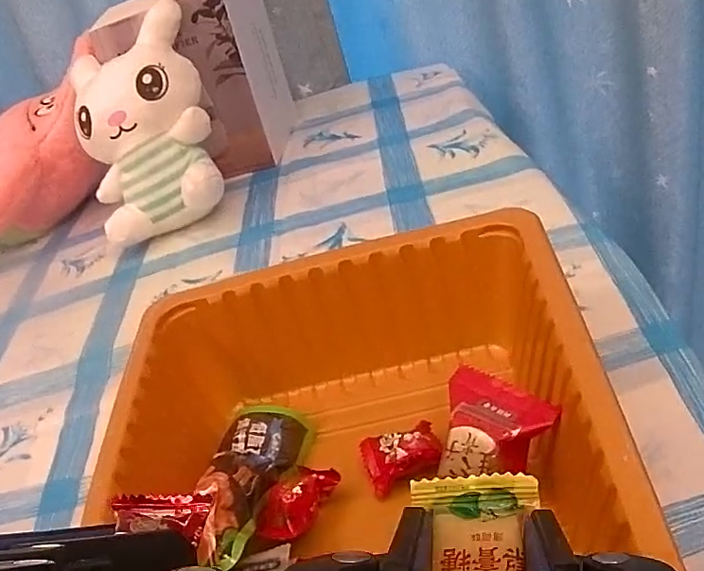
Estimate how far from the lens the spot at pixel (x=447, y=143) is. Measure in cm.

about 59.8 cm

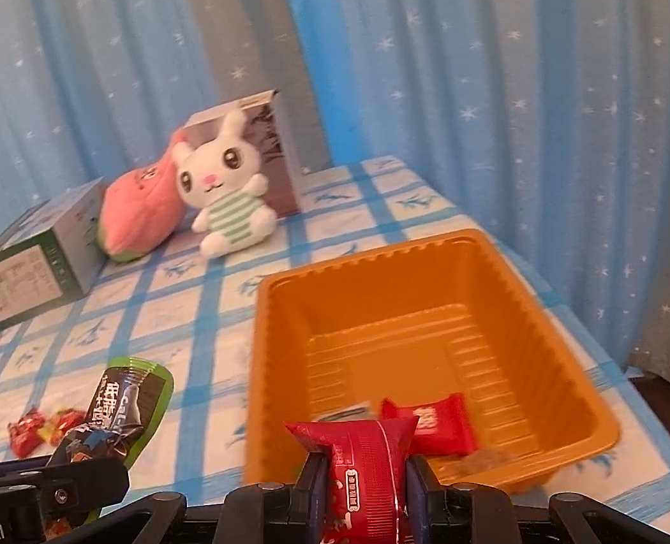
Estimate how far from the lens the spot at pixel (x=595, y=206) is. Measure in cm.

about 92.1 cm

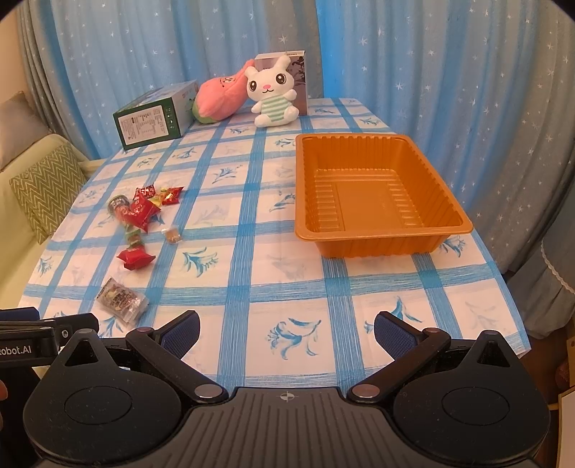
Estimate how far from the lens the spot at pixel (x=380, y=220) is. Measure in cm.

about 38.7 cm

